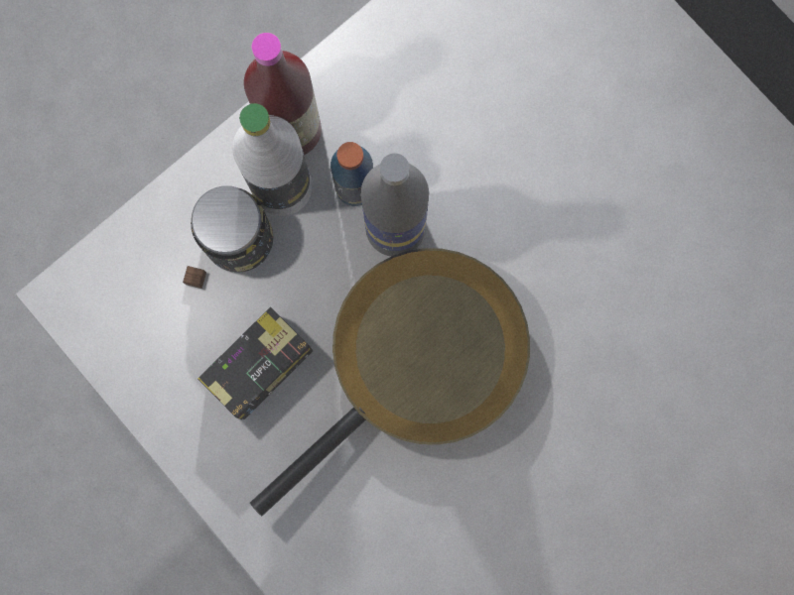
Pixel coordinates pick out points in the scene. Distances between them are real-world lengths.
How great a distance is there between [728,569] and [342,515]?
1.556 ft

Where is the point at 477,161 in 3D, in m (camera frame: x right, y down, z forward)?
(0.103, -0.174, 1.528)

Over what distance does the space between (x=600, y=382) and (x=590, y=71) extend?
1.317 feet

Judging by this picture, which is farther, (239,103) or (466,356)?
(239,103)

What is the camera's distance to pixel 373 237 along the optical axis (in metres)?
1.439

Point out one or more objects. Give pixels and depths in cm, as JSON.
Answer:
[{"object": "pan", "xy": [421, 355], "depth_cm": 148.8}, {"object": "box", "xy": [255, 364], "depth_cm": 141.9}]

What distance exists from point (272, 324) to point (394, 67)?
38.0 cm

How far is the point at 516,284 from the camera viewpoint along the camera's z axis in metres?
1.505

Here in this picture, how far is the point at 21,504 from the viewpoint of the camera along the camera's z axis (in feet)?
7.464

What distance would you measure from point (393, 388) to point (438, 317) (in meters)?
0.104

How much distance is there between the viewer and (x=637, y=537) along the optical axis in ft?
4.788

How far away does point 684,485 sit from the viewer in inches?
57.81

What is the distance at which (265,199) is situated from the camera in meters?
1.435

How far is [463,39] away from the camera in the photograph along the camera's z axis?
1.552 metres

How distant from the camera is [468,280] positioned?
58.77 inches

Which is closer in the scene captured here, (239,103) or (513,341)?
(513,341)

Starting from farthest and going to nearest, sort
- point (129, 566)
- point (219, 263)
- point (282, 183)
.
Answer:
point (129, 566)
point (219, 263)
point (282, 183)

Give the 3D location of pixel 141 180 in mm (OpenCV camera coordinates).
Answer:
(-506, -231, 2366)
